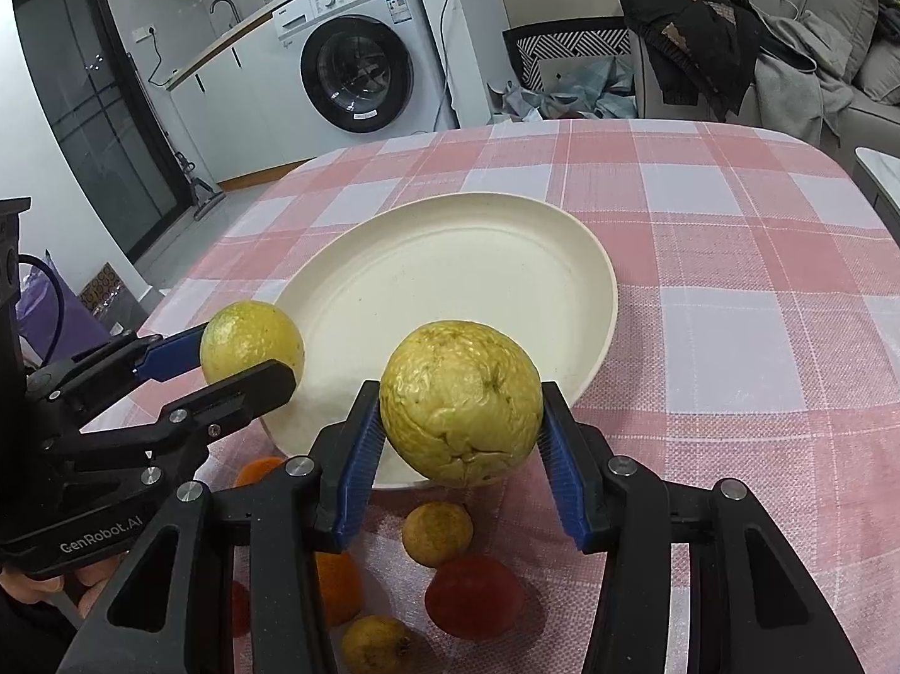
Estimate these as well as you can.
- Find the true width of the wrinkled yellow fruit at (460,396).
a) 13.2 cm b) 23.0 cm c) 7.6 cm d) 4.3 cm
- d
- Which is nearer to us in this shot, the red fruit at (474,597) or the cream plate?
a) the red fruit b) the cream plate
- a
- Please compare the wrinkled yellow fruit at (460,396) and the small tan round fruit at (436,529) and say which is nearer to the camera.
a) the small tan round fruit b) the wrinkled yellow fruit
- b
